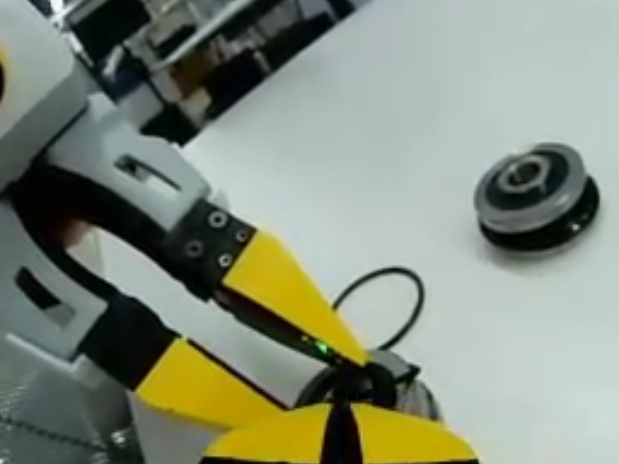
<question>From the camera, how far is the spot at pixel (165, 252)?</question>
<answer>The camera is 5.9 inches from the spot at pixel (165, 252).</answer>
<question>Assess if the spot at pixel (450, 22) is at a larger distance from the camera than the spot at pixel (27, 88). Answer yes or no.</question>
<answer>Yes</answer>
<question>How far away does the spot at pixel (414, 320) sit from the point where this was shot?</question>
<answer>The depth is 6.9 inches.</answer>
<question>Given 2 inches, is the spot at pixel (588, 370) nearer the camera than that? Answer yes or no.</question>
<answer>No</answer>
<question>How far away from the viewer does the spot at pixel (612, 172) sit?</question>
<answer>Approximately 6.4 inches.</answer>
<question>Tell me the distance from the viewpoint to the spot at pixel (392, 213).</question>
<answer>The spot at pixel (392, 213) sits about 9.3 inches away.</answer>
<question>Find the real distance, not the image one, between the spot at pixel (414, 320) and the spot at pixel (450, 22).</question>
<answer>Around 12.8 inches, point to point.</answer>
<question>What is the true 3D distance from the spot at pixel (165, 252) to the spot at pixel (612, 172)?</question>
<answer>Close to 6.2 inches.</answer>
